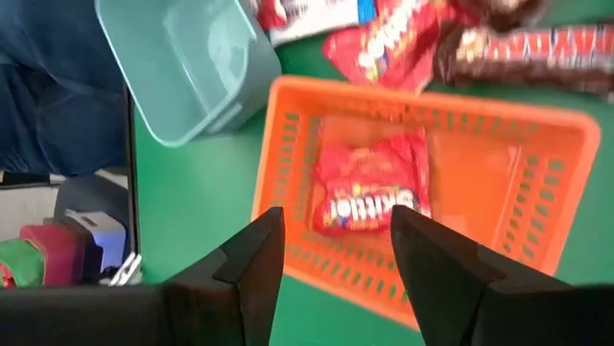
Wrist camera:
1. To back away from the orange tray @ (512, 150), should the gripper move toward the left or right side of the image?
left
2. Is the brown PayDay bar @ (561, 57)'s pixel x-coordinate greater than half the image width?
yes
